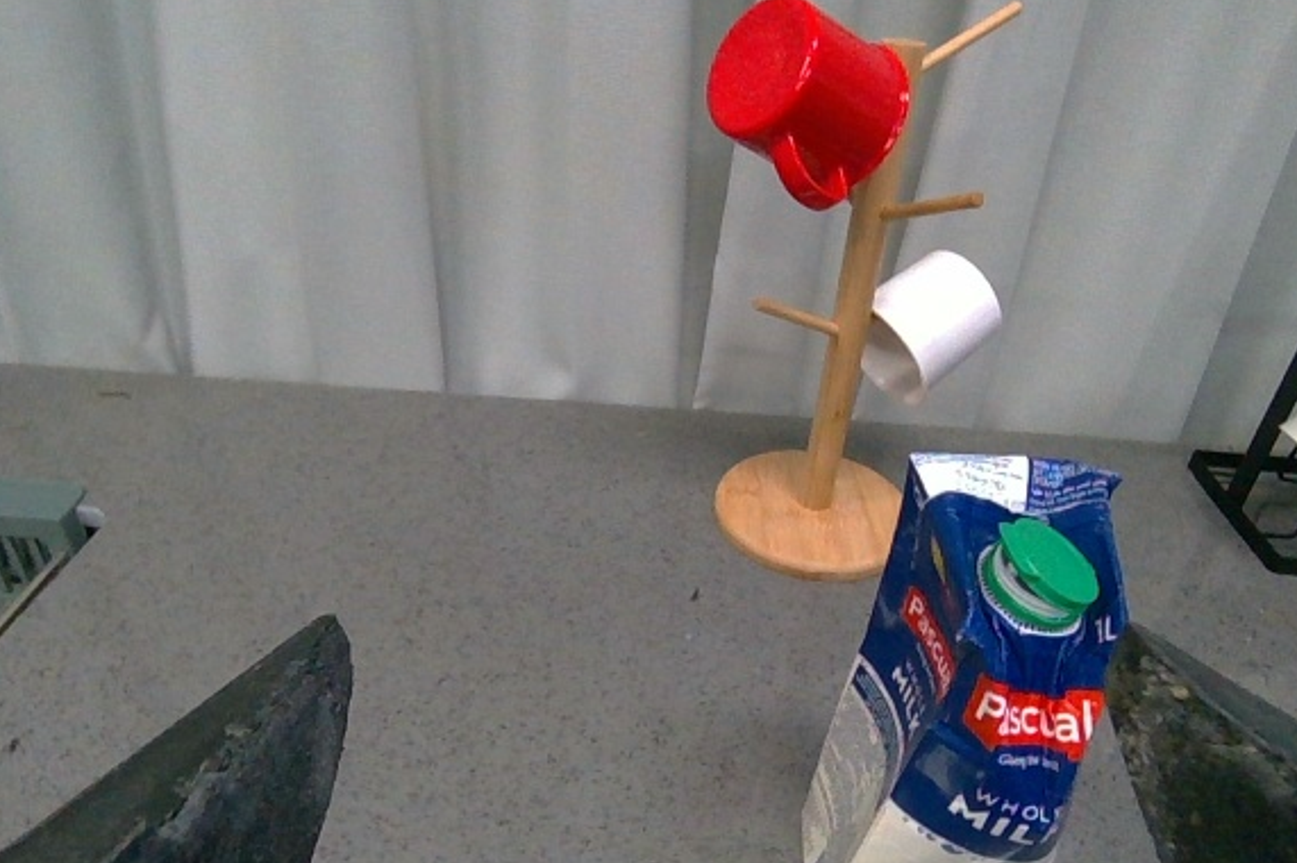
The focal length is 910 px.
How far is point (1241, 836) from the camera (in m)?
0.08
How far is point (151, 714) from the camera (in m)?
0.44
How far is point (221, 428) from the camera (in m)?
0.67
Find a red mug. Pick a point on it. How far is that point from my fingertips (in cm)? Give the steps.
Where the fingertips would meet: pixel (729, 651), depth ≈ 10.2 cm
Red mug: pixel (802, 87), depth ≈ 39.1 cm
Ahead = object depth - fingertip depth = 39.1 - 10.2 = 28.9 cm
Right of the fingertips ≈ 6.1 cm
Down from the fingertips ≈ -19.1 cm
Total distance = sqrt(ahead^2 + right^2 + down^2) = sqrt(28.9^2 + 6.1^2 + (-19.1)^2) = 35.2 cm
